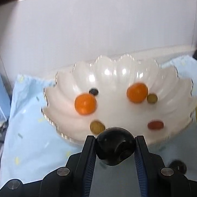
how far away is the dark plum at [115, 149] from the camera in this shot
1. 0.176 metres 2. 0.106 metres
2. 0.106 metres
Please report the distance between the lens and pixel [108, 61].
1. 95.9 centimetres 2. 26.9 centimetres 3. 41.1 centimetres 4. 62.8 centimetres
3. 41.1 centimetres
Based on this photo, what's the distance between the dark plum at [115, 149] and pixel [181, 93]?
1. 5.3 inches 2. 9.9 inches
2. 9.9 inches
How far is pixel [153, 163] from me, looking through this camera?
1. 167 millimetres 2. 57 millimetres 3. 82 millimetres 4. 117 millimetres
3. 82 millimetres
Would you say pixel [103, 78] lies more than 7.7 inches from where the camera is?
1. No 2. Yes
2. Yes
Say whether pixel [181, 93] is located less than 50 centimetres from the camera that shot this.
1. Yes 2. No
1. Yes
